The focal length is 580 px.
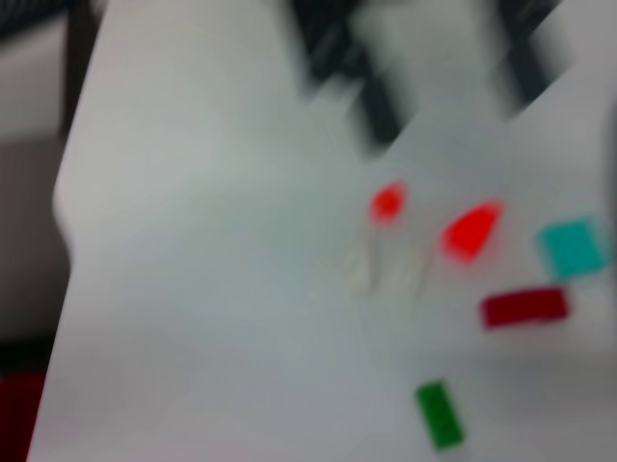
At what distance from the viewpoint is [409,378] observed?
32.4 cm

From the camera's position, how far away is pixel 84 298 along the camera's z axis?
346 millimetres

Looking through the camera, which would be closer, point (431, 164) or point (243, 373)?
point (243, 373)

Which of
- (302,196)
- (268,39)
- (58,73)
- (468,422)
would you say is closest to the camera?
(468,422)

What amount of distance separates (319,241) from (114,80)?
19.4 cm

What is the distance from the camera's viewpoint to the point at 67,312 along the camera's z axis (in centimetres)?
34.2

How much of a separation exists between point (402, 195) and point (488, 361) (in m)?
0.115

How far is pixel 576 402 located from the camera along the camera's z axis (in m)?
0.320

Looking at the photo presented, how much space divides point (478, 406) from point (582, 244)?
11.8 centimetres

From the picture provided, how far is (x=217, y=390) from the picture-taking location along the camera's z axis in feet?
1.054

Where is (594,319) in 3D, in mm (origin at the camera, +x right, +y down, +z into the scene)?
(162, 49, 341)

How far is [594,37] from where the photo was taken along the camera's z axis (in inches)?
17.18

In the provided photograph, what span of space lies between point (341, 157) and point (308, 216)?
0.163ft

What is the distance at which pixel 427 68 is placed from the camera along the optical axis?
16.69 inches

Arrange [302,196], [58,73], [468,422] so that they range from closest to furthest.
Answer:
[468,422] < [302,196] < [58,73]

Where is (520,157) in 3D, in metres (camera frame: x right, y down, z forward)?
(0.137, -0.052, 0.391)

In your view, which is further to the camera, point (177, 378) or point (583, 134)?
point (583, 134)

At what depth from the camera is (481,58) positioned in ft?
1.403

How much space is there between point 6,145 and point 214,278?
0.403 m

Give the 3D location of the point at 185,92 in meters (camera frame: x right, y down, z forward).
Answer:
(-0.091, -0.101, 0.415)

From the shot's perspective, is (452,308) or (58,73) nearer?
(452,308)

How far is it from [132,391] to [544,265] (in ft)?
0.820

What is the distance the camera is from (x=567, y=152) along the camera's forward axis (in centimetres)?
39.2
